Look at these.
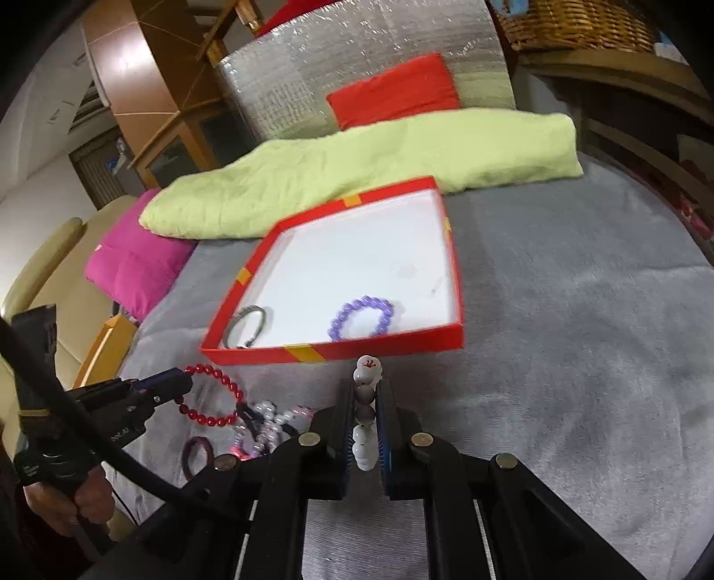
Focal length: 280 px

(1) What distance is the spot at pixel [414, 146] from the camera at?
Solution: The depth is 37.6cm.
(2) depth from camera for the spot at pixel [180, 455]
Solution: It's about 21.3cm away.
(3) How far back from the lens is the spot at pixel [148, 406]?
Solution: About 14.6cm from the camera.
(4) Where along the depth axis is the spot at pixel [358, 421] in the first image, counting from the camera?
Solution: Maybe 11.8cm.
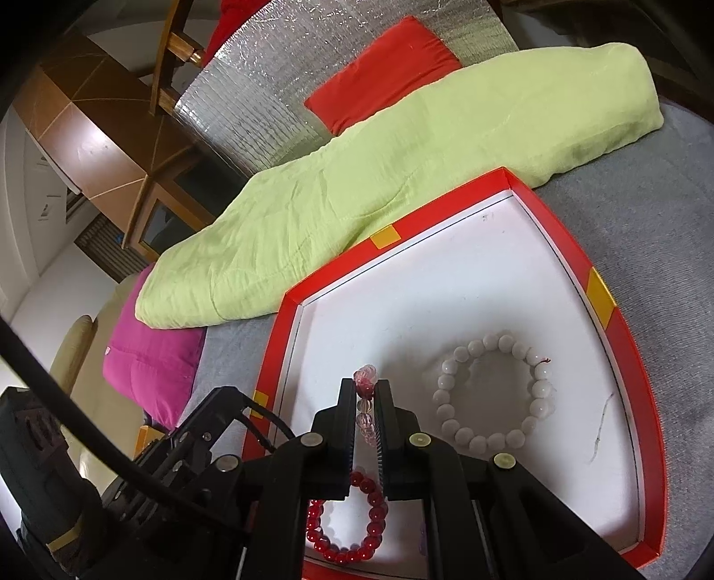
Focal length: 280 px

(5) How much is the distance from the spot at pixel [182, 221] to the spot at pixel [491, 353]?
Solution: My estimate is 98.0cm.
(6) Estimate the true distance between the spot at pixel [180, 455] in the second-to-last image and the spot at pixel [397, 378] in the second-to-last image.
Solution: Close to 23.9cm.
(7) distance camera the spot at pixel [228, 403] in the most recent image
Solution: Depth: 14.7cm.
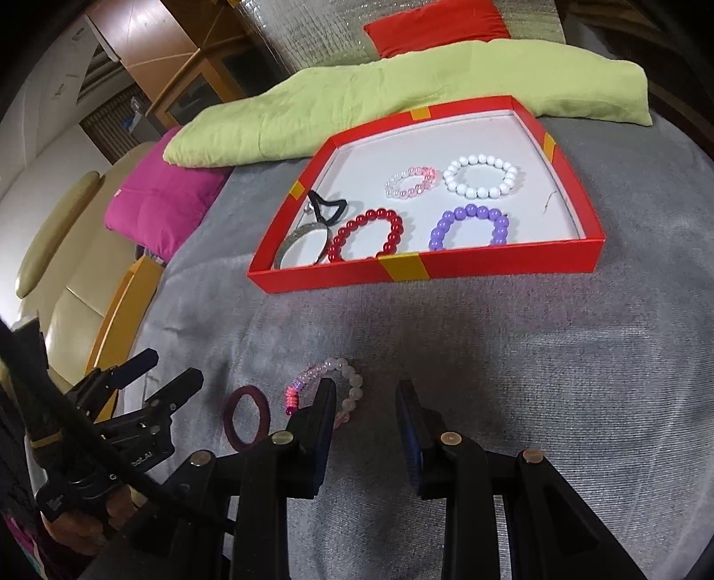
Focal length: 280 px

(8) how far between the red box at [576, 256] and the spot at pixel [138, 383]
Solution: About 51.7cm, straight-line.
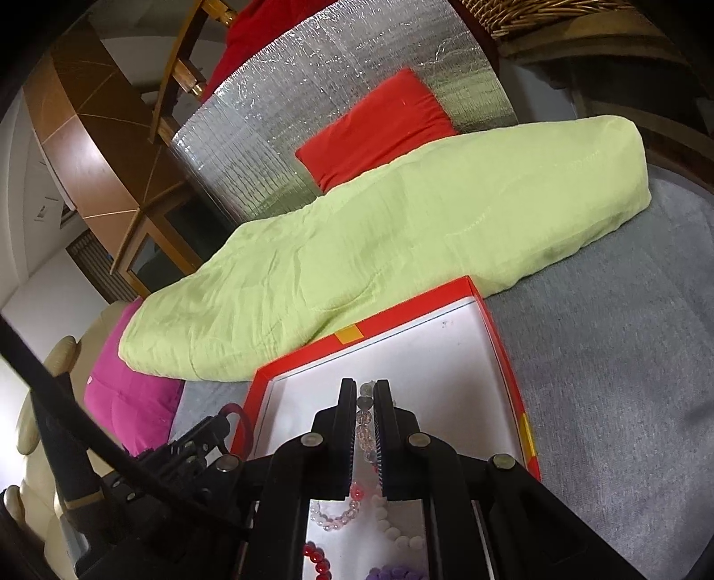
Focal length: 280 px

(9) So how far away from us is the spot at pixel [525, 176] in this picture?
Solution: It's roughly 19.3cm from the lens.
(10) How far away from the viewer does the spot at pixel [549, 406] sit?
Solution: Looks like 14.0cm.
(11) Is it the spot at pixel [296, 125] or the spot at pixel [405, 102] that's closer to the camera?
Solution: Looks like the spot at pixel [405, 102].
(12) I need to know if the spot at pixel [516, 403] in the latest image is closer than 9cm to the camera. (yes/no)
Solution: no
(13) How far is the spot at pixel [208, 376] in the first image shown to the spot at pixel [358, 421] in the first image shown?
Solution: Close to 23.9cm.
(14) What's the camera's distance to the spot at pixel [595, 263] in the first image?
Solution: It's 19.6cm away.
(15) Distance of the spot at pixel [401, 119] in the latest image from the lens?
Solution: Approximately 53.9cm.
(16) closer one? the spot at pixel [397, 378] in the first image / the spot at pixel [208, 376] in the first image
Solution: I'd say the spot at pixel [397, 378] in the first image.
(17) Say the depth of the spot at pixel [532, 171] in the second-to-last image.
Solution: It's 18.3cm away.
